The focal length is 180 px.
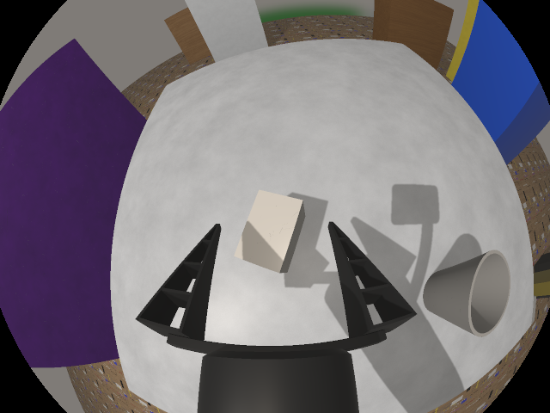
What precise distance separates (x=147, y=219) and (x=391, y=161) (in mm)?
369

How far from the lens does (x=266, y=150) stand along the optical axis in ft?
0.784

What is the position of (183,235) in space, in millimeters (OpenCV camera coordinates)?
(-122, 38, 220)

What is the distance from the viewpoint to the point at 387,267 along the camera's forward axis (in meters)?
0.158

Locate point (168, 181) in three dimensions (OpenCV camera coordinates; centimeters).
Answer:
(-17.5, -4.0, 26.1)

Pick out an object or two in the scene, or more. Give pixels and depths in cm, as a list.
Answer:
- cup (454, 285): 8.7 cm
- block (271, 231): 15.0 cm

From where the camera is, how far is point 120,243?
0.244 metres

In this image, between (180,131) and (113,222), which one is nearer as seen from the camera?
(180,131)

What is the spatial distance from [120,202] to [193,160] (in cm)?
19.9

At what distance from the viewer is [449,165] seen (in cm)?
17.5

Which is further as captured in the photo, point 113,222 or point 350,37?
point 350,37

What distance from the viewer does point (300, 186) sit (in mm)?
210

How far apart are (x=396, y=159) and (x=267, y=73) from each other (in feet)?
1.012

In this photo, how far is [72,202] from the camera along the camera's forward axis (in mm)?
256

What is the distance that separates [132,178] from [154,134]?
0.113m

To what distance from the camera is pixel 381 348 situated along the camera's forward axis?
12.7 centimetres

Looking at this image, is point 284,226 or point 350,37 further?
point 350,37

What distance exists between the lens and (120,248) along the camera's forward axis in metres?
0.240
